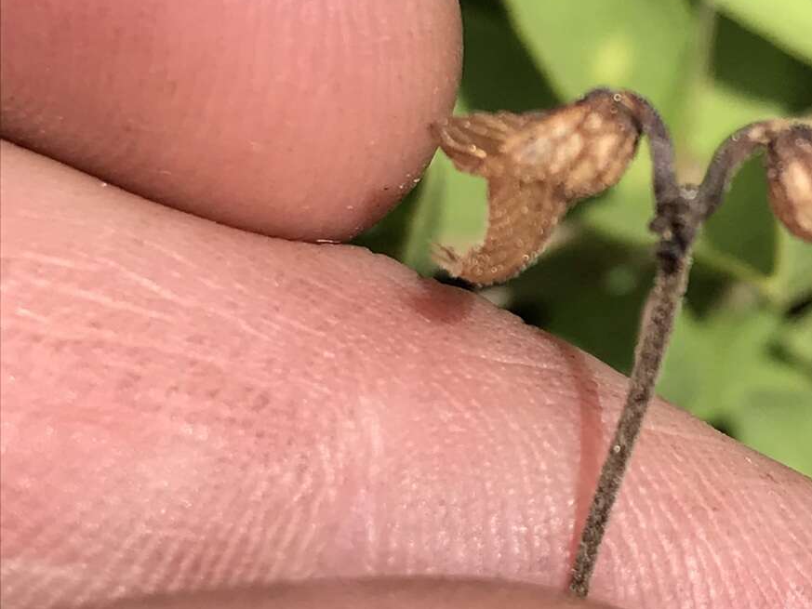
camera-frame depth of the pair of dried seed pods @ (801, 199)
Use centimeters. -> Approximately 10cm
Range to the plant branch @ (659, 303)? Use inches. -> Approximately 4in
